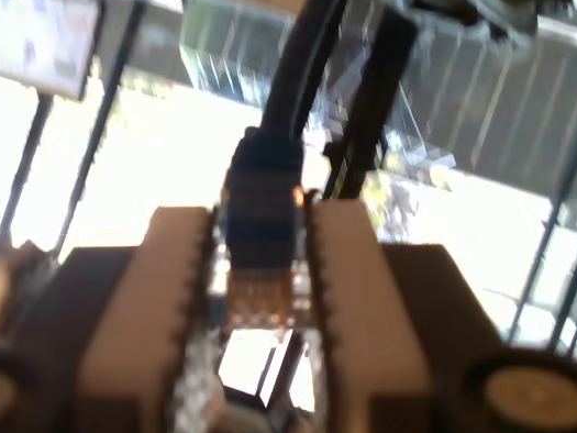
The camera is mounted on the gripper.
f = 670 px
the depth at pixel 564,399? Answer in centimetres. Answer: 6.8 cm
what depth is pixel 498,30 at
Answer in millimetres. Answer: 2022 mm
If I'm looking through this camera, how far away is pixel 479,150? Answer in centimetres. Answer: 317.9 cm
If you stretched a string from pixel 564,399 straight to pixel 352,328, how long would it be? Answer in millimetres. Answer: 24 mm
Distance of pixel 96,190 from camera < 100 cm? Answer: No
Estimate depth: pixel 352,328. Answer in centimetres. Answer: 8.1 cm
